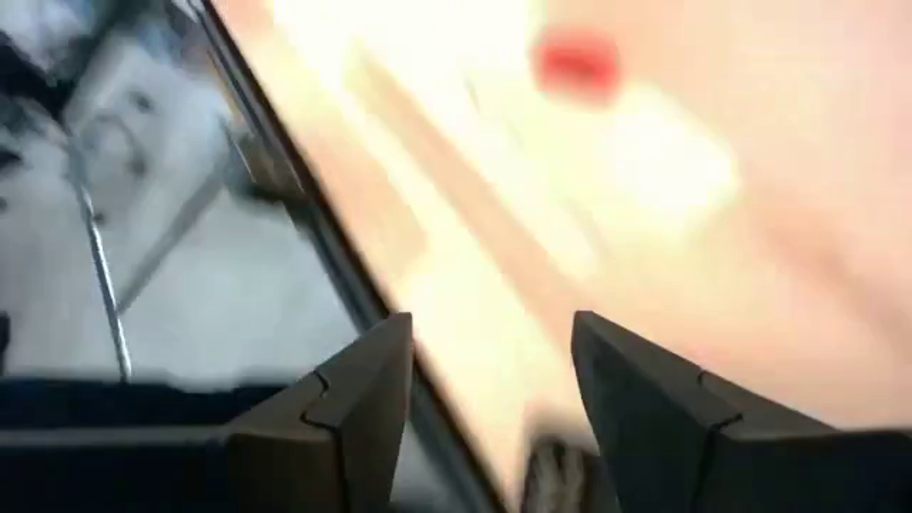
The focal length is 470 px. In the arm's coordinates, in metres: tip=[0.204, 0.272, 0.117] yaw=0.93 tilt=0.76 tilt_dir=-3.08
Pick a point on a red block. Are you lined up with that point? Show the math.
Red block: at (577, 61)
Where the gripper would land if lowered straight down: (620, 338)
Gap right in the picture ≈ -0.012 m
Gap up in the picture ≈ 0.148 m
Picture right, in the arm's axes = (cos(yaw), sin(yaw)) = (cos(0.93), sin(0.93)) = (0.598, 0.802)
Picture up, in the arm's axes = (-sin(yaw), cos(yaw)) = (-0.802, 0.598)
Move = gap right · picture right + gap up · picture up = -0.012 · (0.598, 0.802) + 0.148 · (-0.802, 0.598) = (-0.126, 0.079) m
New position = tip + move = (0.204, 0.272) + (-0.126, 0.079) = (0.078, 0.351) m
Distance to move = √((-0.126)² + 0.079²) = 0.149 m
Lined up (within 0.02 m)? 0.149 ≥ 0.02, so no
